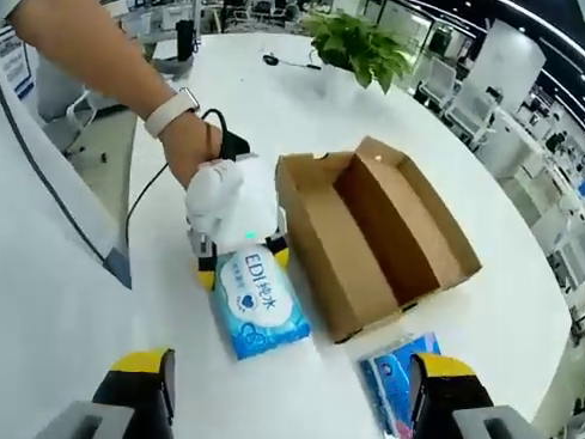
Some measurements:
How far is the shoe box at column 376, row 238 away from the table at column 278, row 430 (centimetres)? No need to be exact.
35 centimetres

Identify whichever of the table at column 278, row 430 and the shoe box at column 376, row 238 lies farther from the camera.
the shoe box

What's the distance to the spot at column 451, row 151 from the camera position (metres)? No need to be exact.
0.80 metres

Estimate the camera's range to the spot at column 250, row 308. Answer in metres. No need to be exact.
0.28 metres

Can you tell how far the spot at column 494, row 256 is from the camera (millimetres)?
508 millimetres

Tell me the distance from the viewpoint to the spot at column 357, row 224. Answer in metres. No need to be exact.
0.47 metres

